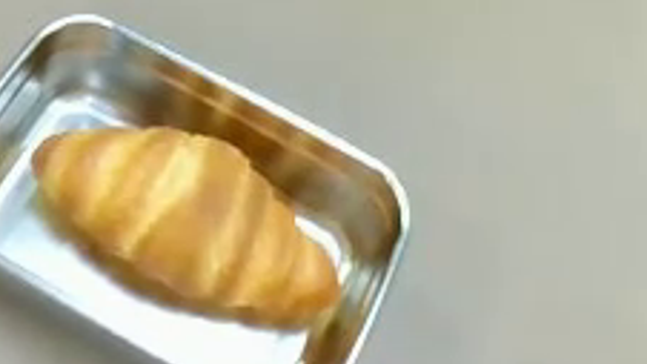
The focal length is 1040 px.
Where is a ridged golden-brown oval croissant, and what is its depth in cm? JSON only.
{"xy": [176, 207], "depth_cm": 43.6}
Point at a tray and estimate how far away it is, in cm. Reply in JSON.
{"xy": [84, 73], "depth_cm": 48.4}
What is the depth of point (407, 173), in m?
0.524
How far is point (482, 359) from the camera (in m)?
0.480
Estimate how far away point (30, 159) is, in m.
0.482
